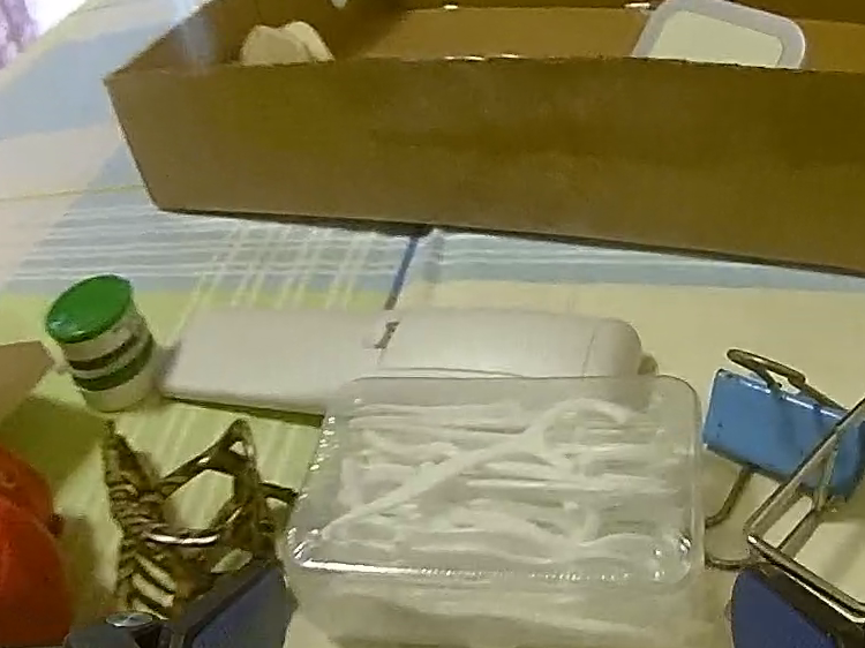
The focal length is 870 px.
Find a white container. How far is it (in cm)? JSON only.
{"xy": [489, 515], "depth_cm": 17.6}
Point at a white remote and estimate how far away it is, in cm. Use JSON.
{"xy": [258, 359], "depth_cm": 24.6}
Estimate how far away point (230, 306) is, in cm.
28.5
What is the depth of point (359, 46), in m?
0.434
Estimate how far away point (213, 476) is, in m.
0.228
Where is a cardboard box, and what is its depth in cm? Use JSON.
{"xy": [476, 93], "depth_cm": 25.0}
